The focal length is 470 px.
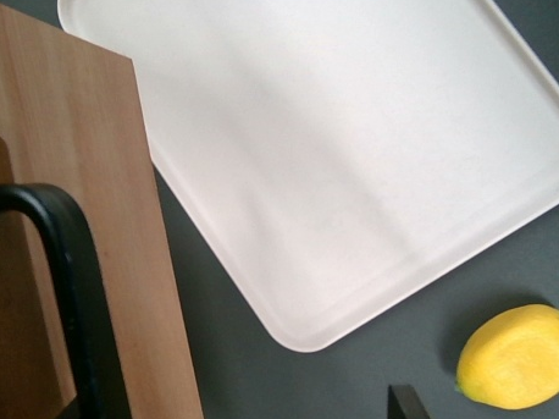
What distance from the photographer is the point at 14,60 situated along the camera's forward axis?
16.7 centimetres

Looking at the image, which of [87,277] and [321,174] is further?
[321,174]

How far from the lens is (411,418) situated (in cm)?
11.4

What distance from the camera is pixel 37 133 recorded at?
169 millimetres

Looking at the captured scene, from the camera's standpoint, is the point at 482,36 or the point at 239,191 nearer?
the point at 482,36

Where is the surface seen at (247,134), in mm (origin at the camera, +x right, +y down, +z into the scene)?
(-26, -60, 382)

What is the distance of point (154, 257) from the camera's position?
0.709 feet

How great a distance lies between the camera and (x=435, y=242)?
1.139 ft

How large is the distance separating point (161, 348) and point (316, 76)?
0.24m

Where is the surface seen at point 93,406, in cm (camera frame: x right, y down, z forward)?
(-4.7, 4.9, 11.5)

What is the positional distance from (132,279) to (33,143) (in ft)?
0.22

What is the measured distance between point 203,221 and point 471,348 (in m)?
0.23

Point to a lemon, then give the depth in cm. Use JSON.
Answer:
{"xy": [520, 357], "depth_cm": 30.0}

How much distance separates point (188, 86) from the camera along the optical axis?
39.3 cm

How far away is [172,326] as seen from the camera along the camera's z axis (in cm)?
21.4

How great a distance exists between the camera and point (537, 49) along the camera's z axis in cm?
31.8

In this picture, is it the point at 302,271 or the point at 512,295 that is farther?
the point at 302,271

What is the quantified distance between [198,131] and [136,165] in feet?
0.58

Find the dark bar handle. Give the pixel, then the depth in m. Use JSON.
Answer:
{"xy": [86, 303], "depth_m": 0.118}
